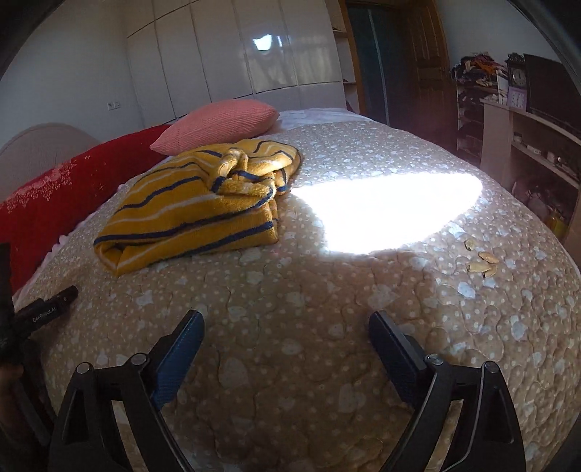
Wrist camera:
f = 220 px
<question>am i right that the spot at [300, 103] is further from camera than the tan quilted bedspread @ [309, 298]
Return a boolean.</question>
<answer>true</answer>
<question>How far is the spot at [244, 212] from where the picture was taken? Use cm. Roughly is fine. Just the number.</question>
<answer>18</answer>
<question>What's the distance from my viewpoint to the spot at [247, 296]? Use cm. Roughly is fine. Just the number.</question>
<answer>14</answer>
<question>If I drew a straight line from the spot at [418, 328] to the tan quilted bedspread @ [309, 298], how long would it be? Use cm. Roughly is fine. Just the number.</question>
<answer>7</answer>
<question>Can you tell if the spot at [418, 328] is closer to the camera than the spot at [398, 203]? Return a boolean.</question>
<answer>true</answer>
